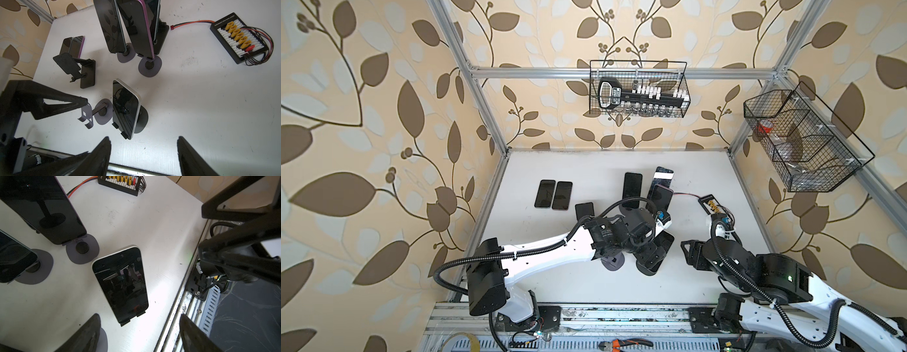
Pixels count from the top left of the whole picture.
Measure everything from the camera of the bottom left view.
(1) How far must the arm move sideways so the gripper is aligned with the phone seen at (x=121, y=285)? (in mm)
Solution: Just about 30 mm to the left.
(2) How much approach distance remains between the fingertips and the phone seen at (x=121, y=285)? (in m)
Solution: Roughly 0.063 m ahead of the tips.
